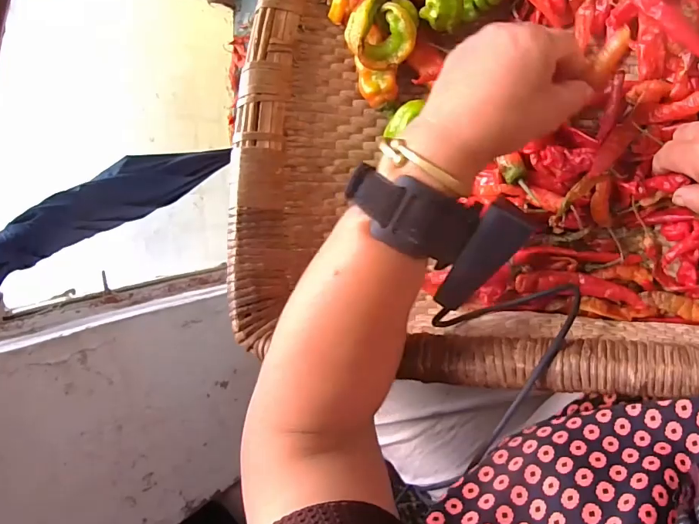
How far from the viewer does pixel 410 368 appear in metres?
0.303

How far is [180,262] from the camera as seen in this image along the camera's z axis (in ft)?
2.763

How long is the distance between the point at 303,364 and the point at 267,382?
30 mm

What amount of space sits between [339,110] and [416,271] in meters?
0.202

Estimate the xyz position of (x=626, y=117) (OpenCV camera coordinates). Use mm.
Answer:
(189, -106, 283)

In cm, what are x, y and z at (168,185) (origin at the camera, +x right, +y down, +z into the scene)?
(-30.3, -12.1, 73.4)

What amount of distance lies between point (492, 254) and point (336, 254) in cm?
8.7

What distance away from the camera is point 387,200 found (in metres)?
0.240

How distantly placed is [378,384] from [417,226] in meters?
0.093

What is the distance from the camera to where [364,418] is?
26.3 centimetres

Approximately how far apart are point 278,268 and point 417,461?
204 mm

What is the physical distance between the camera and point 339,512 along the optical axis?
8.34 inches

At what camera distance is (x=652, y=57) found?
270 millimetres

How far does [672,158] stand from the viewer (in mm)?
243

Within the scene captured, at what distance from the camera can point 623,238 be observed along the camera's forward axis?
321mm

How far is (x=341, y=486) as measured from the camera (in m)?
0.226

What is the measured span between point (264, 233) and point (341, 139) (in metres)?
0.103

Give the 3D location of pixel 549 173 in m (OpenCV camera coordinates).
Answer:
(0.146, -0.068, 0.328)
